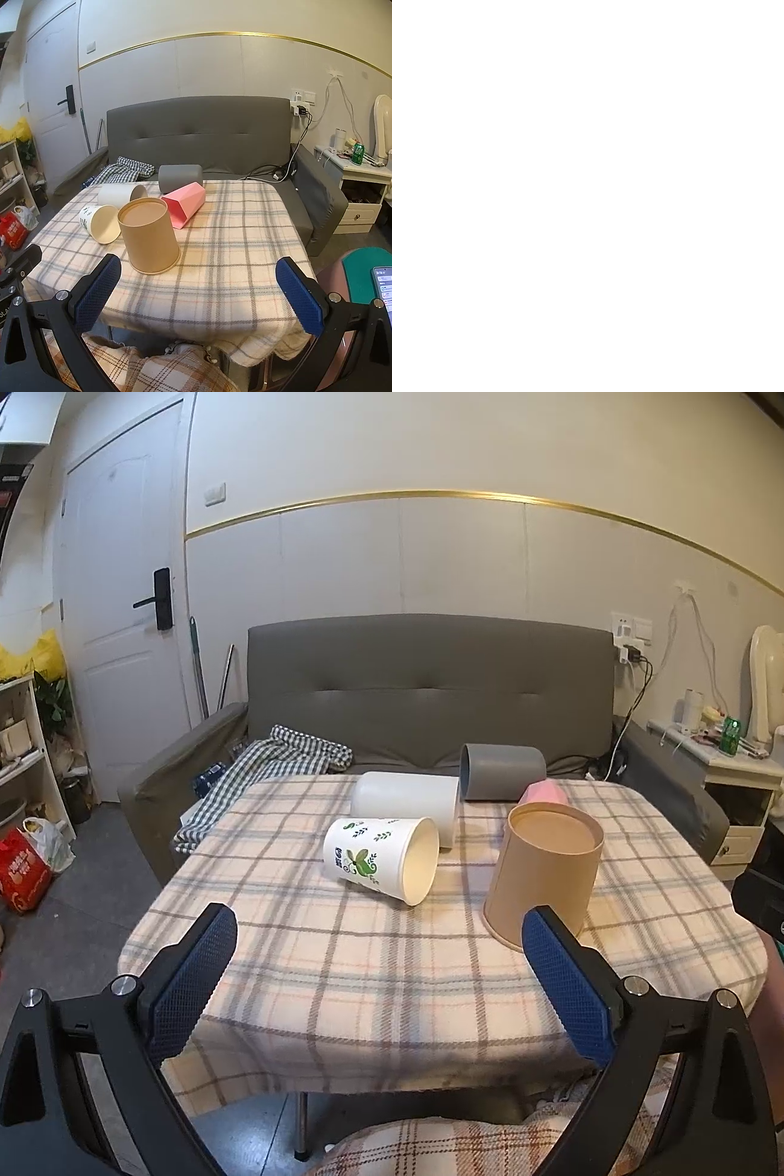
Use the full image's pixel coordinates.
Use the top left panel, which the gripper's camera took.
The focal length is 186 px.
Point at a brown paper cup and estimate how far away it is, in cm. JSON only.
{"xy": [149, 236], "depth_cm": 22.8}
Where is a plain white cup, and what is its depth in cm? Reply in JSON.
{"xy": [121, 194], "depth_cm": 34.9}
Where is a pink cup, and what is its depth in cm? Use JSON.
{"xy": [184, 203], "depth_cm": 32.6}
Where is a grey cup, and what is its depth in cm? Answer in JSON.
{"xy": [180, 178], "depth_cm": 42.7}
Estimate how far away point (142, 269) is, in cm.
25.5
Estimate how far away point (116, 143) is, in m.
1.097
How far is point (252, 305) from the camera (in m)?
0.203
